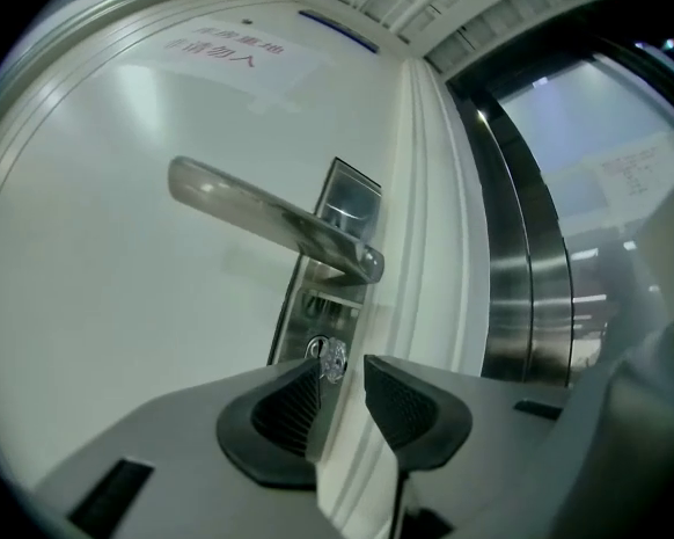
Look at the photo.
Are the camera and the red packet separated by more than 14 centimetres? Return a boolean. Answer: no red packet in view
